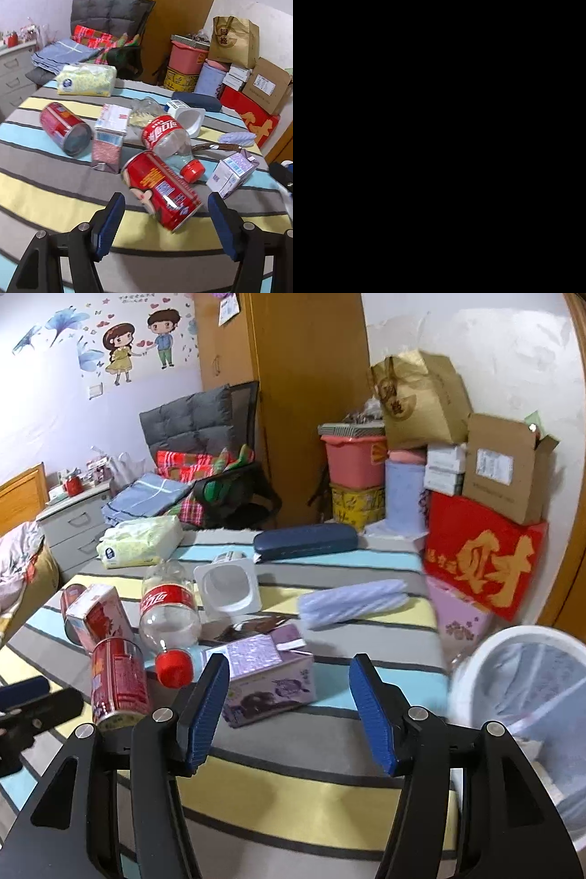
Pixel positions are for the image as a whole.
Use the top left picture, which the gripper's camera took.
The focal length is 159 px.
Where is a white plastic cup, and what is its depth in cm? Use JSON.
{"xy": [190, 119], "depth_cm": 27.1}
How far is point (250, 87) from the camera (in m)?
0.770
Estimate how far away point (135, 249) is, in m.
0.135
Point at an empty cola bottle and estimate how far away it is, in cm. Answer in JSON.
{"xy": [167, 143], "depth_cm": 19.6}
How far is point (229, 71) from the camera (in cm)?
79.6
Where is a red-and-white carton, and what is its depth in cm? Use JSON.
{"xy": [109, 138], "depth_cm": 15.1}
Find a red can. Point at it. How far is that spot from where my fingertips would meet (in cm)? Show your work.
Where the fingertips would meet: pixel (167, 194), depth ~ 13.1 cm
Red can: pixel (161, 191), depth ~ 14.2 cm
Ahead = object depth - fingertip depth = 14.2 - 13.1 = 1.1 cm
Right of the fingertips ~ -0.5 cm
Down from the fingertips ~ 0.0 cm
Total distance = sqrt(ahead**2 + right**2 + down**2) = sqrt(1.1**2 + (-0.5)**2 + 0.0**2) = 1.2 cm
